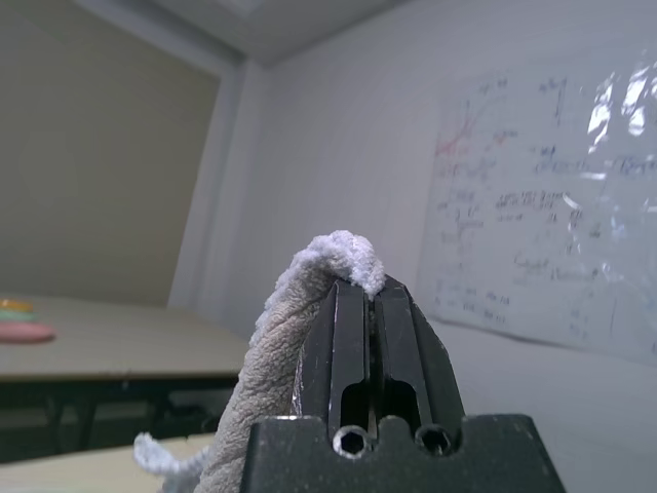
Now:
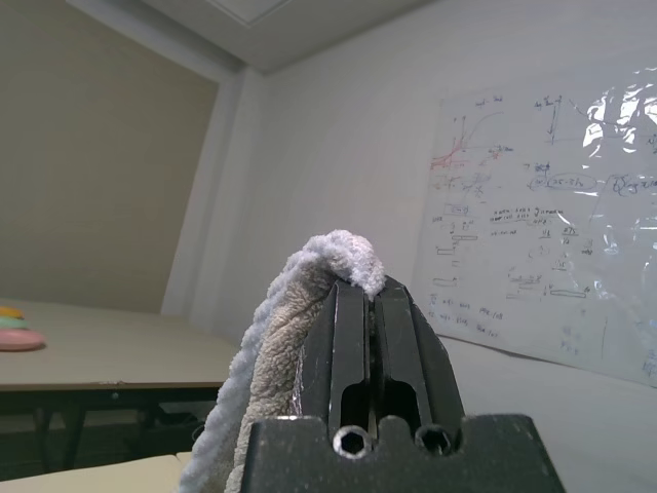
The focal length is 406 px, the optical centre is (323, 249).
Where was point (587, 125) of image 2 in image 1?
[593, 107]
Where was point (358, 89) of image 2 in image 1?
[360, 79]
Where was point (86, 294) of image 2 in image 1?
[93, 289]
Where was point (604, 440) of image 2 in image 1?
[613, 421]
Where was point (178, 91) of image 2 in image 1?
[179, 86]
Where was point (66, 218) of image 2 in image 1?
[71, 214]
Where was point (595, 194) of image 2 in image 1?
[603, 176]
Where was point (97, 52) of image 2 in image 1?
[97, 48]
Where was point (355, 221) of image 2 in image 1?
[360, 211]
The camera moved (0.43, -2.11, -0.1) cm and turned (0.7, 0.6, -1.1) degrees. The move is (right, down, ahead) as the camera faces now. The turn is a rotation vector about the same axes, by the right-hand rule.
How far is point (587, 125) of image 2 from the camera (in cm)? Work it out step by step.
Match in image 1: (593, 107)
Lens distortion: small
Without the rotation = (593, 107) rotated by (-0.7, -0.6, 1.1) degrees = (588, 119)
Parallax in y = 119 - 125 = -6 px, too small to triangulate
Depth ≈ 127.4 cm
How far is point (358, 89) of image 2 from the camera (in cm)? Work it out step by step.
Match in image 1: (360, 79)
Lens distortion: small
Without the rotation = (360, 79) rotated by (-0.7, -0.6, 1.1) degrees = (359, 86)
Parallax in y = 86 - 89 = -3 px, too small to triangulate
Depth ≈ 218.9 cm
